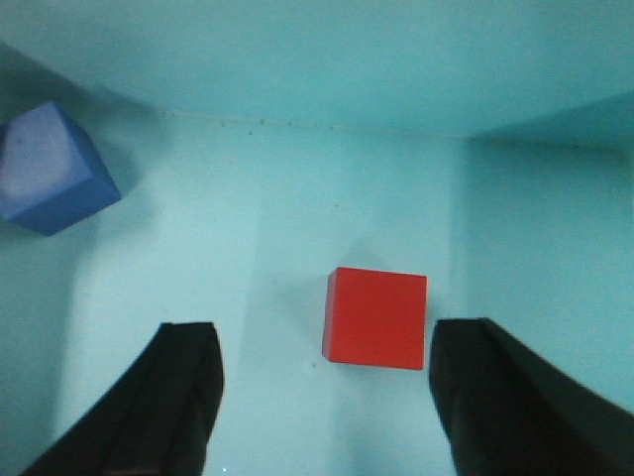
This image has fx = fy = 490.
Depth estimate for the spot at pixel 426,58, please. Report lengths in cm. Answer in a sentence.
Measured from the camera, the spot at pixel 426,58 is 18.7 centimeters away.
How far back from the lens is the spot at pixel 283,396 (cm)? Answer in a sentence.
From the viewpoint of this photo, the spot at pixel 283,396 is 21.5 centimeters away.
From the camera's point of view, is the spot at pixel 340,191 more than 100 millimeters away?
yes
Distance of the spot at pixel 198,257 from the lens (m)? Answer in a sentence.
From where the picture was taken, the spot at pixel 198,257 is about 0.223 meters away.
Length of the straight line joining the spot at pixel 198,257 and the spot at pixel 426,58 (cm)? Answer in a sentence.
The distance of the spot at pixel 198,257 from the spot at pixel 426,58 is about 12.9 centimeters.
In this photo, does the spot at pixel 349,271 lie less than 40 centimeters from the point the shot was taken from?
yes
